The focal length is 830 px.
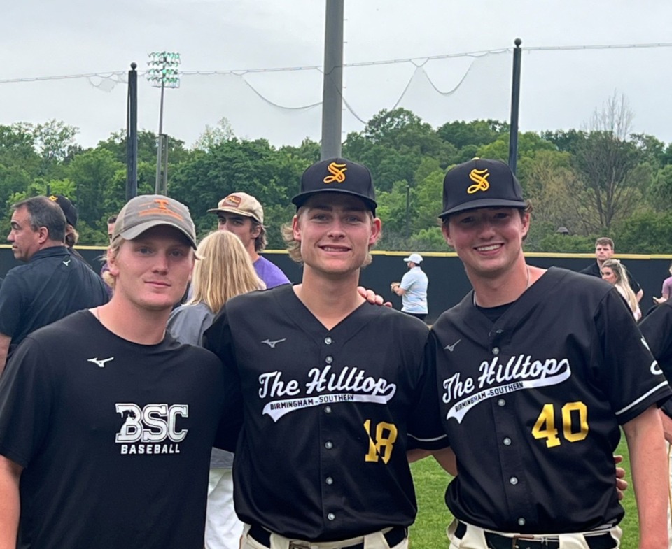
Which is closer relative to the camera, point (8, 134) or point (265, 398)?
point (265, 398)

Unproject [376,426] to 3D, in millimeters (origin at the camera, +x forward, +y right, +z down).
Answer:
(2875, 139, 525)

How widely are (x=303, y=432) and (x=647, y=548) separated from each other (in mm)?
1140

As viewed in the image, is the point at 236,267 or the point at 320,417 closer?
the point at 320,417

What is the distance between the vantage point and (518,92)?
1397 centimetres

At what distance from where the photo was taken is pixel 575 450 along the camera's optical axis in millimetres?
2682

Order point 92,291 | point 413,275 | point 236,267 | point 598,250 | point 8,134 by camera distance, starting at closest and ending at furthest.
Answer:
point 236,267, point 92,291, point 598,250, point 413,275, point 8,134

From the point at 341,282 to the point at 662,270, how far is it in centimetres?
1753

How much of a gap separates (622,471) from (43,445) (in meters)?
1.89

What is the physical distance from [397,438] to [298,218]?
89 cm

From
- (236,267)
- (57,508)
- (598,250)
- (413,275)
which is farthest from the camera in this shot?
(413,275)

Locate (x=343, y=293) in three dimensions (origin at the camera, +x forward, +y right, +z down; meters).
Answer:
(3.01, 0.03, 0.07)

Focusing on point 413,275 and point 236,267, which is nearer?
point 236,267

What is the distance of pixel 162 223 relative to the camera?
269cm

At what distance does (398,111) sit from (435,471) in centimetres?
1447

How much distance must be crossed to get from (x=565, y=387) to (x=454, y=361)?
390mm

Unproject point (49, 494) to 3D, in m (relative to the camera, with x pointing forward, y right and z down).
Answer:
(2.48, -0.85, 0.65)

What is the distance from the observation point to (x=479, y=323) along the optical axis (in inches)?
114

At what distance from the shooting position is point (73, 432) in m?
2.49

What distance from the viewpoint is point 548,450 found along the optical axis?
269cm

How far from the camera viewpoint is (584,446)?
269cm

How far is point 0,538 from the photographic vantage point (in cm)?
240

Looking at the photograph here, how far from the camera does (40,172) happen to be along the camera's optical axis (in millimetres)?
46125
